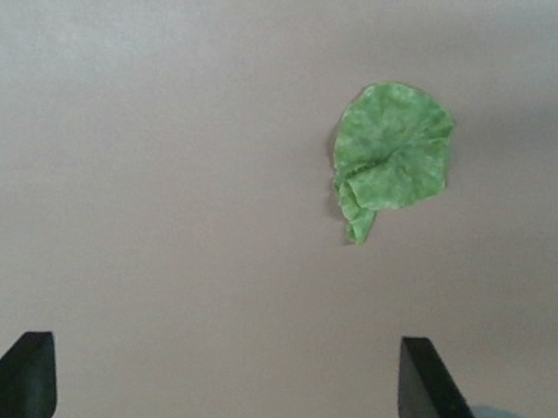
On the wrist camera, does the arm need to shift up or down to be pointed dead at the leaf located at (397, 130)?
=> up
Teleop check — nudging the hand 500 mm forward, would it still be short of the leaf located at (397, 130)? Write 1 for yes and 0 for no.
=> 0
For the leaf located at (397, 130), what's the left/right correction for the gripper?
=> 124 mm right
